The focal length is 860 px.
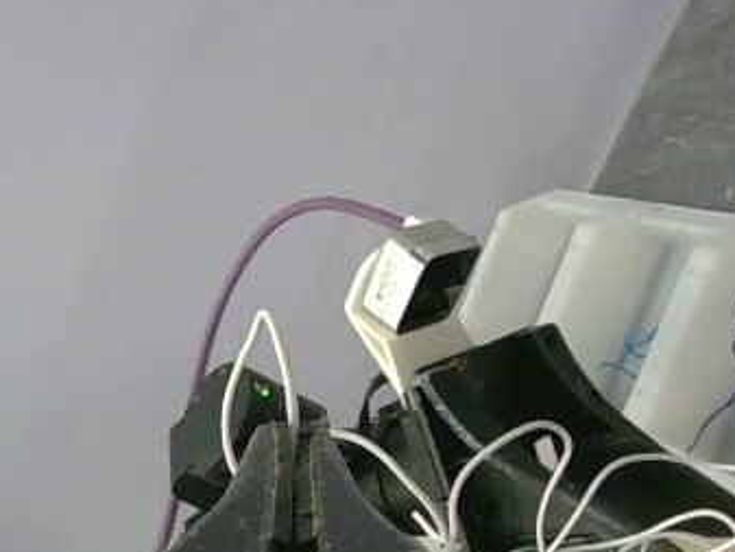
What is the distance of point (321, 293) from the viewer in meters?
0.832

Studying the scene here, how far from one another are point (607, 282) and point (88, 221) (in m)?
0.435

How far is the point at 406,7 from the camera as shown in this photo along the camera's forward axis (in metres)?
0.782

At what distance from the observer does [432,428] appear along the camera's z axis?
34.6 cm

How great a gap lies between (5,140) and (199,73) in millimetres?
169

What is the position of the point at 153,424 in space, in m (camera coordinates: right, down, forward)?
(-0.206, 0.143, 0.801)

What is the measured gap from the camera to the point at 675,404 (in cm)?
58.8

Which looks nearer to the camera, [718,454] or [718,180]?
[718,454]

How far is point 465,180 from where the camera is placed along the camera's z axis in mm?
859

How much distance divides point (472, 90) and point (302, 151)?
0.177 metres

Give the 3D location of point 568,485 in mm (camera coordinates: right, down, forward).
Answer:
(75, 79, 322)

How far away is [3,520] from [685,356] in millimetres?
613

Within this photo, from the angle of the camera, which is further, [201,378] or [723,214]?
[201,378]

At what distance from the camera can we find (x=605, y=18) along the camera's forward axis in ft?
2.843

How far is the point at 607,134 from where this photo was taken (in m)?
0.853

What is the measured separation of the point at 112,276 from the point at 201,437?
396mm

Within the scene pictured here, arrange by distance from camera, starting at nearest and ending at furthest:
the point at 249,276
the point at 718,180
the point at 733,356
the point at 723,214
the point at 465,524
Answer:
the point at 465,524
the point at 733,356
the point at 723,214
the point at 718,180
the point at 249,276

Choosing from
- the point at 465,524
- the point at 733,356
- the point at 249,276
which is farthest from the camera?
the point at 249,276

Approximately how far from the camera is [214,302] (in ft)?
2.588

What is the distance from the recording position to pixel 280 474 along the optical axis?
0.116 m

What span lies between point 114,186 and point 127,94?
0.077 m

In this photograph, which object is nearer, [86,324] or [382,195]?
[86,324]

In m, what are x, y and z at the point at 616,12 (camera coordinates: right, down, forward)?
(0.241, -0.256, 0.871)
